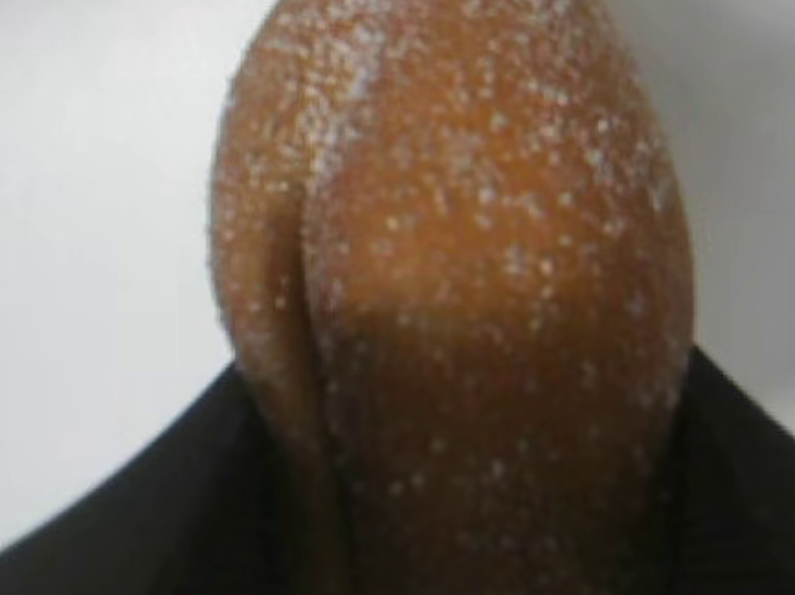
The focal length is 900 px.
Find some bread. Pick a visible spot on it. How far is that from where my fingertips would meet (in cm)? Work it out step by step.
Where the fingertips would meet: pixel (465, 379), depth: about 12.1 cm
Bread: pixel (452, 280), depth: about 8.0 cm
Ahead = object depth - fingertip depth = 8.0 - 12.1 = -4.1 cm
Right of the fingertips: about -0.1 cm
Down from the fingertips: about -1.7 cm
Straight-line distance = sqrt(ahead^2 + right^2 + down^2) = sqrt((-4.1)^2 + (-0.1)^2 + (-1.7)^2) = 4.4 cm
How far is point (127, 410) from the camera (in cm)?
18.7
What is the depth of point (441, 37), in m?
0.085
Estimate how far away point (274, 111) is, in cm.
8.9
